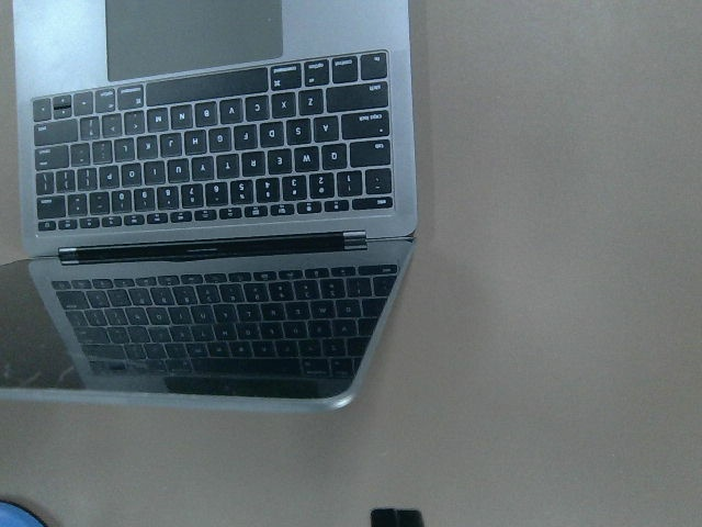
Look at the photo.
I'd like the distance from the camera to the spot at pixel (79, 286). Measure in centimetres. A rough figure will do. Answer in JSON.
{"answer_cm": 29}
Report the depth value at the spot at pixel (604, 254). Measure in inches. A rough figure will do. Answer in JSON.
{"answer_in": 12}
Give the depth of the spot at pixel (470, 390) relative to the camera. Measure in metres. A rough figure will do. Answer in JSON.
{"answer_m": 0.33}
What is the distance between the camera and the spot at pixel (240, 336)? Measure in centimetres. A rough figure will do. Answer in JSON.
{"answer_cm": 18}
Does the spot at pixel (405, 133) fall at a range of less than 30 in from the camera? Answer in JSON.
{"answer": true}
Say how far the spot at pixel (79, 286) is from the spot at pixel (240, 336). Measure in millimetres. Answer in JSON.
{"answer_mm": 159}
